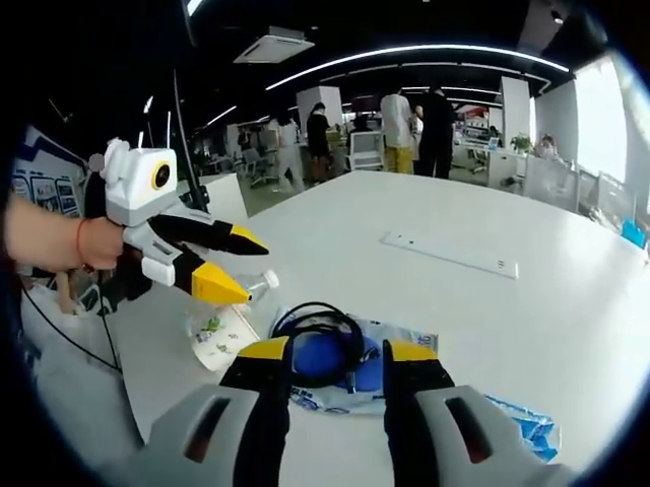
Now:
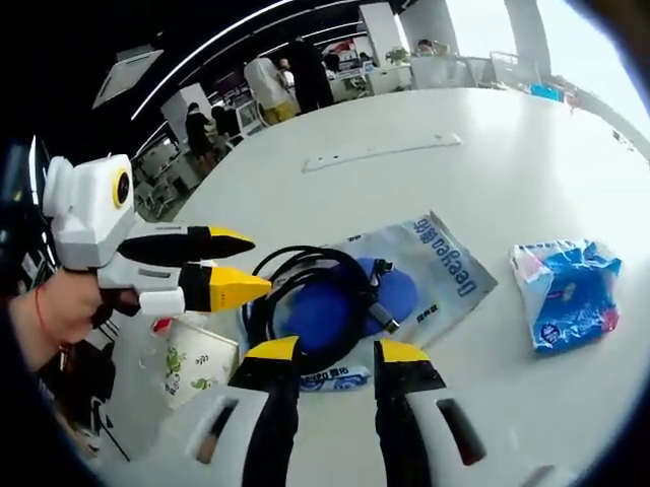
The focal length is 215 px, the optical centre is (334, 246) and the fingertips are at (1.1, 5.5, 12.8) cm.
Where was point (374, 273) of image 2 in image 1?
[368, 353]
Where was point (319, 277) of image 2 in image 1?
[332, 333]
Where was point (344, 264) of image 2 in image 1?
[353, 335]
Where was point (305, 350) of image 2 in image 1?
[297, 369]
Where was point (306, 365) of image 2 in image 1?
[297, 379]
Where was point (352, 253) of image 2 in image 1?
[366, 332]
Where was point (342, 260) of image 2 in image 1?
[354, 332]
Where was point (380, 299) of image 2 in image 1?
[360, 371]
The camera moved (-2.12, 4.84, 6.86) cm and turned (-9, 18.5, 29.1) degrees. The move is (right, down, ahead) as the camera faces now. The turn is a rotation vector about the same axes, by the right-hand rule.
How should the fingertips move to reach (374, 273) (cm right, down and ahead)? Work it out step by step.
In image 1: (368, 353)
Lens distortion: too large to triangulate
Depth ≈ 16.1 cm
Right of the camera = (x - centre x) * depth / focal length = (374 - 334) * 16.1 / 215 = 3.0 cm
Down from the camera = (y - centre y) * depth / focal length = (273 - 246) * 16.1 / 215 = 2.0 cm
Offset = (right, down, depth) - fingertips = (3.0, 2.0, 16.1) - (1.1, 5.5, 12.8) = (1.9, -3.5, 3.3) cm
Between the fingers? no
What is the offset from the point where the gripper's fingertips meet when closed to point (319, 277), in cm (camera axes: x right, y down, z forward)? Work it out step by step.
In image 1: (332, 333)
Lens distortion: too large to triangulate
Depth ≈ 18.5 cm
Right of the camera = (x - centre x) * depth / focal length = (319 - 334) * 18.5 / 215 = -1.3 cm
Down from the camera = (y - centre y) * depth / focal length = (277 - 246) * 18.5 / 215 = 2.7 cm
Offset = (right, down, depth) - fingertips = (-1.3, 2.7, 18.5) - (1.1, 5.5, 12.8) = (-2.4, -2.8, 5.7) cm
Between the fingers? no
